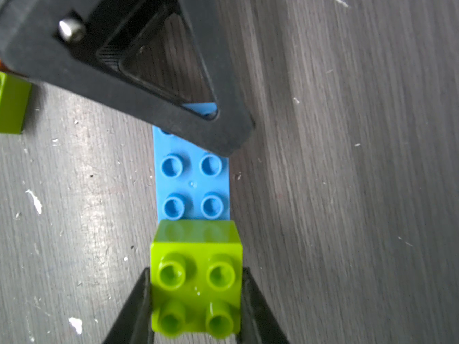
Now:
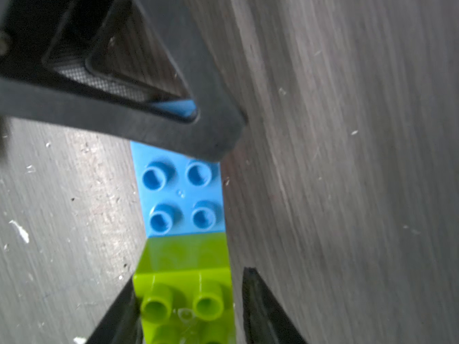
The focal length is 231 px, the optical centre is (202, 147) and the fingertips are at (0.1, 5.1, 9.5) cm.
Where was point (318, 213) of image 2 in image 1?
[321, 216]
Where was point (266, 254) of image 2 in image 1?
[269, 250]
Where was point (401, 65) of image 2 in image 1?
[401, 90]
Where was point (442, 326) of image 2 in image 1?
[431, 341]
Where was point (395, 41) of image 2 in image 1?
[396, 70]
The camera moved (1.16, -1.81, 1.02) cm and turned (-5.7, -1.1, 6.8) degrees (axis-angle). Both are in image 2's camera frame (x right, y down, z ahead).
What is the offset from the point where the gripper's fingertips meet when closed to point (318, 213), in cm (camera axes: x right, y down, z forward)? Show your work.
In image 1: (321, 216)
Lens distortion: small
Corrected for the turn = (321, 216) rotated by (5.7, 1.1, -6.8) degrees = (330, 178)
Parallax in y = 178 − 213 = -35 px
Pixels from centre = 178 − 147 = 31 px
Depth = (focal length × move down − pixels from centre × move ahead) / parallax = (231 × (-1.81) − 31 × 1.02) / (-35) = (-418.11 − 31.62) / (-35) = -449.73 / (-35) = 12.8 cm
Right of the camera ≈ 6.4 cm
Down from the camera ≈ 3.5 cm
From the fingertips = (right, down, depth) − fingertips = (6.4, 3.5, 12.8) − (0.1, 5.1, 9.5) = (6.3, -1.6, 3.3) cm
If I closed now, would that point be between the fingertips? no
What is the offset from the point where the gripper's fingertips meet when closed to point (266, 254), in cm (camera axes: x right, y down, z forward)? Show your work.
In image 1: (269, 250)
Lens distortion: small
Corrected for the turn = (269, 250) rotated by (5.7, 1.1, -6.8) degrees = (281, 216)
Parallax in y = 216 − 254 = -38 px
Pixels from centre = 216 − 147 = 69 px
Depth = (focal length × move down − pixels from centre × move ahead) / parallax = (231 × (-1.81) − 69 × 1.02) / (-38) = (-418.11 − 70.38) / (-38) = -488.49 / (-38) = 12.9 cm
Right of the camera ≈ 3.6 cm
Down from the camera ≈ 5.5 cm
From the fingertips = (right, down, depth) − fingertips = (3.6, 5.5, 12.9) − (0.1, 5.1, 9.5) = (3.5, 0.4, 3.4) cm
If I closed now, would that point be between the fingertips? no
